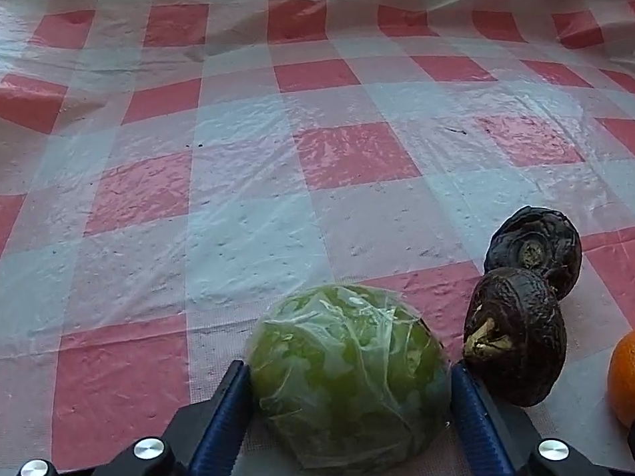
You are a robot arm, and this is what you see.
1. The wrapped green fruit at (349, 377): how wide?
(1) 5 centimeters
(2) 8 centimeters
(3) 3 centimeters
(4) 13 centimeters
(1) 5 centimeters
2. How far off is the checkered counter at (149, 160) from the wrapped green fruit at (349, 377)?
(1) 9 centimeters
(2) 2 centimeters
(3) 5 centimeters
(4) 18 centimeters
(4) 18 centimeters
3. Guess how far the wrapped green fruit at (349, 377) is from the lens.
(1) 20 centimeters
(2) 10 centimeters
(2) 10 centimeters
